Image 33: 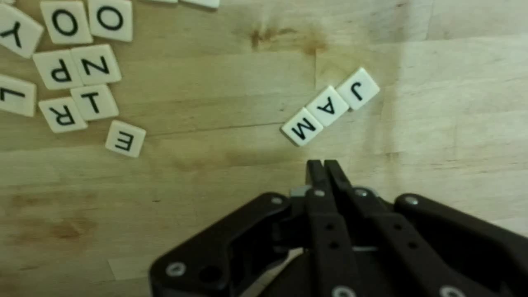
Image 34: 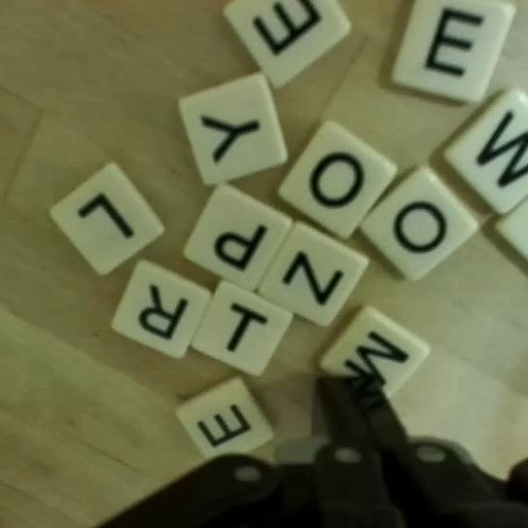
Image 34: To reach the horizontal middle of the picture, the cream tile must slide left.
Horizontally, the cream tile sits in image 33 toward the left.
